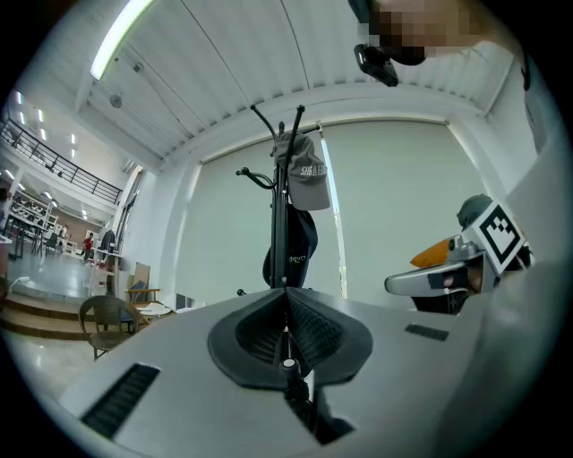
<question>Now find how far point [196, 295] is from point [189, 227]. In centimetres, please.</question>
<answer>~78.4 centimetres</answer>
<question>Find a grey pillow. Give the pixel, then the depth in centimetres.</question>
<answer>I can't find the grey pillow in this picture.</answer>
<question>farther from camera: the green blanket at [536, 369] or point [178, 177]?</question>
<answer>This image doesn't seem to have a green blanket in it.</answer>
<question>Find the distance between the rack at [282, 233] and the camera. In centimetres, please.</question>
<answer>The depth is 35.8 centimetres.</answer>
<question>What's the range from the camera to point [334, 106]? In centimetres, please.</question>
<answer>Roughly 110.6 centimetres from the viewpoint.</answer>
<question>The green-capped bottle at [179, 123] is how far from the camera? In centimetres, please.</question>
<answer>I don't see the green-capped bottle anywhere in the frame.</answer>
